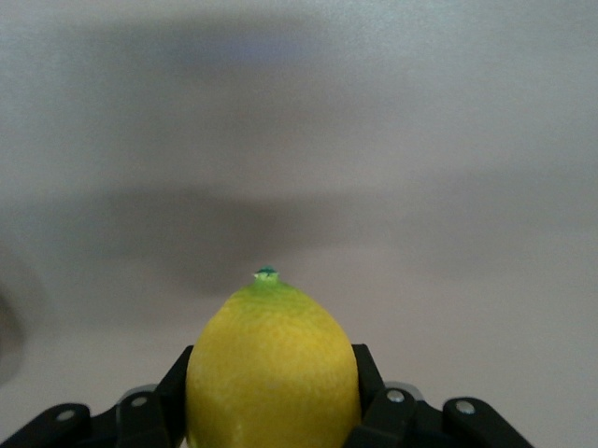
Distance of the point at 177,404 from the lens?

~4.9 inches

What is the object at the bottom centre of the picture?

It is a lemon, possibly an artificial one.

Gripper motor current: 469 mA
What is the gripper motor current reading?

469 mA

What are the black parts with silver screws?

The gripper's fingers.

i need the depth for the lemon at 273,369

~4.1 inches

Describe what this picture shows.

A yellow lemon with a green tip sits between the black fingers of a gripper, in front of a plain, pale grey surface with soft shadows.

How far is the point at 169,307 from where the picture was taken?

~11.9 inches

the depth at the point at 193,73?

~8.5 inches

